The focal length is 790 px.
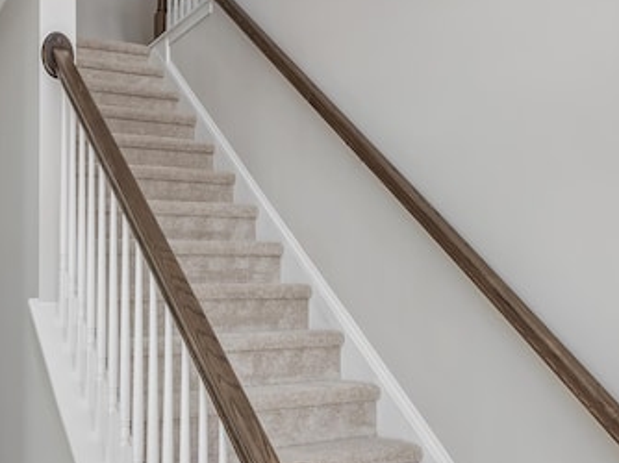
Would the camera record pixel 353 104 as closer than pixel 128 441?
No

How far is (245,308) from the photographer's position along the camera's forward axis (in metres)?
3.07

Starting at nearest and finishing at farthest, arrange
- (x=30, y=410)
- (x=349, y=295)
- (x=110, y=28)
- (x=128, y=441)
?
(x=128, y=441) < (x=30, y=410) < (x=349, y=295) < (x=110, y=28)

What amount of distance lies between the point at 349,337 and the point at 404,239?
473 mm

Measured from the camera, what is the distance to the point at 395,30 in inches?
116

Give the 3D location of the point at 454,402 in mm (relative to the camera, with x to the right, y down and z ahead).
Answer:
(471, 559, 2565)

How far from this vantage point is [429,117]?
2.76 meters

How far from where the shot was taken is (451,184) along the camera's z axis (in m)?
2.65

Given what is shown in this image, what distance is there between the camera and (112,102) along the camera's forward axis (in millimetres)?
4111

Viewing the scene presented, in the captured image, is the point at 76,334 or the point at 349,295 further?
the point at 349,295

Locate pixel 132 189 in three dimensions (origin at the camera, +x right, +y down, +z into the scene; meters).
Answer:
(-0.46, -0.11, 2.05)

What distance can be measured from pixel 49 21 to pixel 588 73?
171 cm

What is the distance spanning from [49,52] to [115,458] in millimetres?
1353

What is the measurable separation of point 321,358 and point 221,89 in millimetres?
1687

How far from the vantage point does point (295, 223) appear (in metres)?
3.43

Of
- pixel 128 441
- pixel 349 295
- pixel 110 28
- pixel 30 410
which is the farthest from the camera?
pixel 110 28

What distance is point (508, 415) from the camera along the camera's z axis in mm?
2357

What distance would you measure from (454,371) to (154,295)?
1.10m

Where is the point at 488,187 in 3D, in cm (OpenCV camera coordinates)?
(55, -13, 250)

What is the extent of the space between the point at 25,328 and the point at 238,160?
1.49 metres

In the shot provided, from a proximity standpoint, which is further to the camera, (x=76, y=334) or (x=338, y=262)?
(x=338, y=262)

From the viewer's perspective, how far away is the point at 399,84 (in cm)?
292

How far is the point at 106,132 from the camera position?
2250 mm
